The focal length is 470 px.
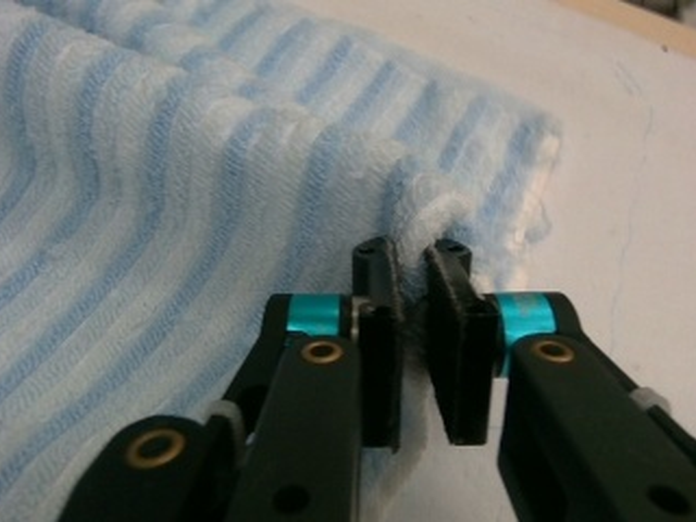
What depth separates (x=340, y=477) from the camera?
0.047m

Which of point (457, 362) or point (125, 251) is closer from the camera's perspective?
point (457, 362)

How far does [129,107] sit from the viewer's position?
106mm

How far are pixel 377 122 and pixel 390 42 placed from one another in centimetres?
4.7

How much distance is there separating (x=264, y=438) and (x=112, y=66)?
9.5 cm

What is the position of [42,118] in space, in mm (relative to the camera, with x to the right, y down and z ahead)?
(-70, -33, 110)

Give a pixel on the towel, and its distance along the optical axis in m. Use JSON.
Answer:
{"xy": [114, 218], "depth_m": 0.112}

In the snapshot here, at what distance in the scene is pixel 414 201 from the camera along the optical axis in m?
0.098

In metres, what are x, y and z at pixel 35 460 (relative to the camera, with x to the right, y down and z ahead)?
(-0.053, 0.034, 0.081)

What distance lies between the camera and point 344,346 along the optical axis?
0.066 metres

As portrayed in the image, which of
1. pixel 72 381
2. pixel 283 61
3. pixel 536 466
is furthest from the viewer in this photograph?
pixel 283 61

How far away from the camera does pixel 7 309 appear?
9.6 cm

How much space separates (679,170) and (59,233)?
0.198 metres

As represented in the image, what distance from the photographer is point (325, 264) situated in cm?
10.6

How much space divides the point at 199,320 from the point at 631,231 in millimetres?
135

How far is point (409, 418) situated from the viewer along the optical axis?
9.1 cm

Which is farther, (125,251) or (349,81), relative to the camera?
(349,81)

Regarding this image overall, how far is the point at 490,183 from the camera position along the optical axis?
0.473 feet
